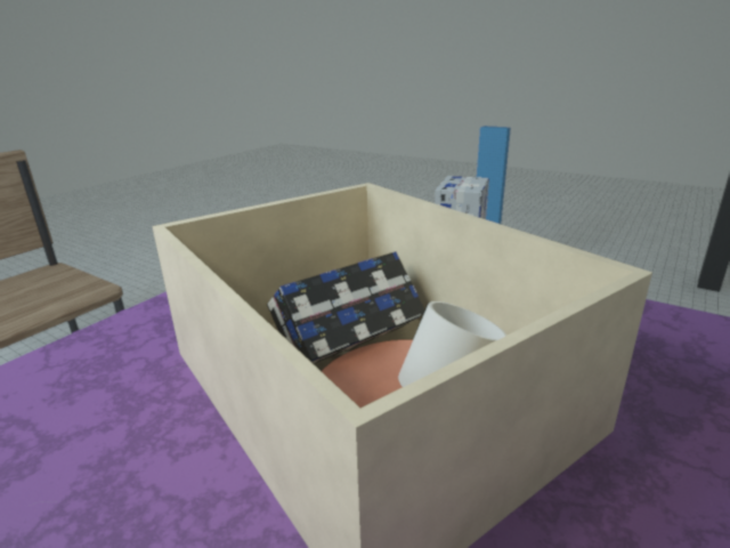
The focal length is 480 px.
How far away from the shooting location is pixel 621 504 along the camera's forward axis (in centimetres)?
39.5

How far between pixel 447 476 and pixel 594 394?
0.177 m

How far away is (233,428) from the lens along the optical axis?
473mm

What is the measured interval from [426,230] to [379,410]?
0.379 m

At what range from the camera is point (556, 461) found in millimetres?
410

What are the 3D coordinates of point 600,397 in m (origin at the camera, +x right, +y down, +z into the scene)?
(0.207, 0.109, 0.422)

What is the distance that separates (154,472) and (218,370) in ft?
0.341

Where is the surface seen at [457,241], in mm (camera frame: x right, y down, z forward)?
(109, -38, 563)

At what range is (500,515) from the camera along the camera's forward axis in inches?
14.93

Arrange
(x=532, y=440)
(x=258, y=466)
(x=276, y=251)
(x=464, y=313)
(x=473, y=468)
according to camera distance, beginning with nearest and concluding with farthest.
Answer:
(x=473, y=468) → (x=532, y=440) → (x=258, y=466) → (x=464, y=313) → (x=276, y=251)

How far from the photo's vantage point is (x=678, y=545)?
36.1 cm

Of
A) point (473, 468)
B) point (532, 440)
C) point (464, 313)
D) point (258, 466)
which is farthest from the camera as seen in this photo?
point (464, 313)

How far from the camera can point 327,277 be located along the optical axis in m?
0.560

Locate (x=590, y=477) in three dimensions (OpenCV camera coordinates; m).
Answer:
(0.197, 0.178, 0.420)

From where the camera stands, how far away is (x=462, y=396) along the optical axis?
291mm

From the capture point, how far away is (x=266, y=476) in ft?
1.365

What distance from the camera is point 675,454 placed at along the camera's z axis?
0.441 metres

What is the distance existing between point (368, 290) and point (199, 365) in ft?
0.690

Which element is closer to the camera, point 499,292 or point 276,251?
point 499,292

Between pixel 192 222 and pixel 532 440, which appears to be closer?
pixel 532 440

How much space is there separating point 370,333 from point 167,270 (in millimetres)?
239
